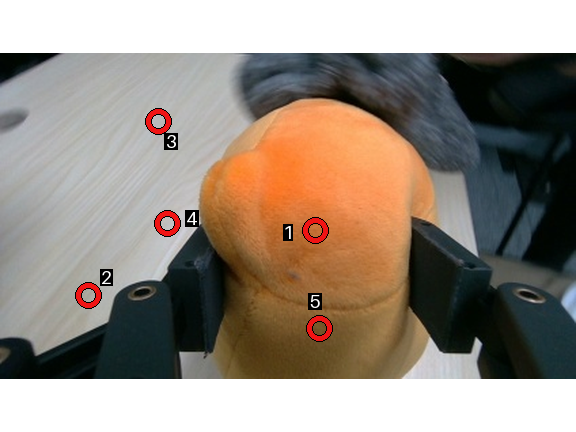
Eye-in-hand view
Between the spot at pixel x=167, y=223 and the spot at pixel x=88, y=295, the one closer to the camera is the spot at pixel x=88, y=295.
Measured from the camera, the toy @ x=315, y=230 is 7.3 cm away.
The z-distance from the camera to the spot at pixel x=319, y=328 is 7.4 cm.
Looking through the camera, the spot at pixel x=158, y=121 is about 34.3 cm away.
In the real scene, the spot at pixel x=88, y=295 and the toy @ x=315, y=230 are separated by 20.3 cm, point to point.
